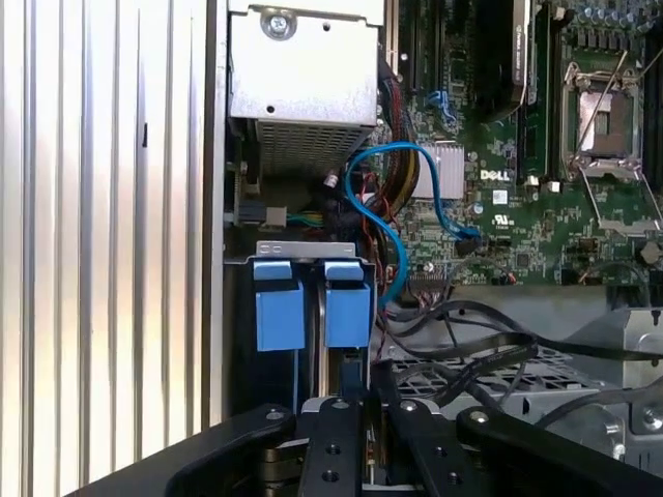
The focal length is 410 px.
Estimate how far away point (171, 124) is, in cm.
31.9
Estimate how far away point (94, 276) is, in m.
0.309
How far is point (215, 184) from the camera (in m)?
0.162
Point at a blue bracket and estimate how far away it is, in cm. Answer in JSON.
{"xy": [348, 294], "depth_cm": 18.3}
